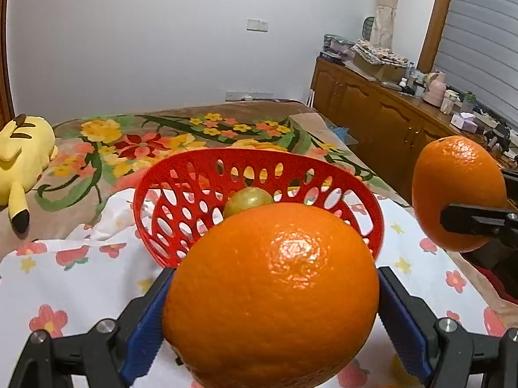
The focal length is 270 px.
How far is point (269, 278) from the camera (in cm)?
7.7
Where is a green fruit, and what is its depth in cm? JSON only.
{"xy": [253, 197], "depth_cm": 31.5}
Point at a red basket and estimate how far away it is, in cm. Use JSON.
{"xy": [199, 179], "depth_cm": 34.1}
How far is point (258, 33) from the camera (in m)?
1.792
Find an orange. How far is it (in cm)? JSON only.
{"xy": [272, 301], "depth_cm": 7.4}
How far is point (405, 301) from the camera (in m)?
0.083
